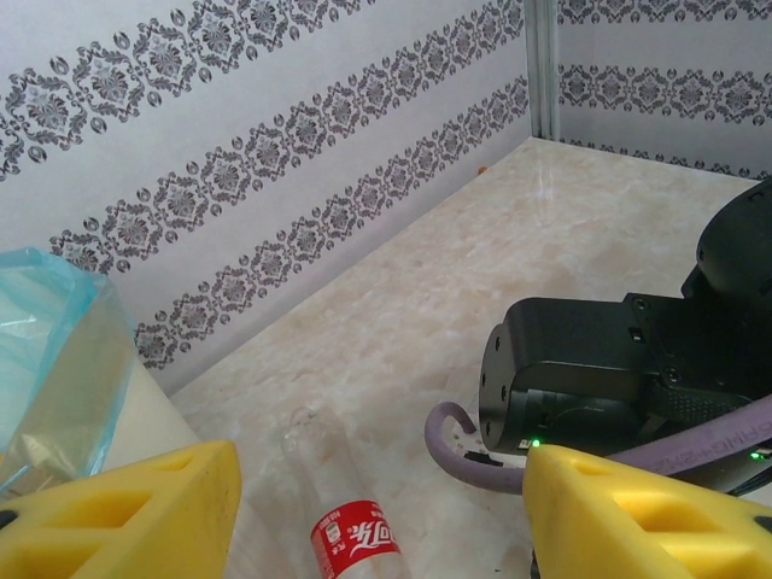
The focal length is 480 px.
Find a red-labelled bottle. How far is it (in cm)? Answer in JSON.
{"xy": [351, 543], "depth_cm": 34.6}
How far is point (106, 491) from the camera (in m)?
0.071
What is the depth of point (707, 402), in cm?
16.6
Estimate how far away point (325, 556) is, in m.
0.351
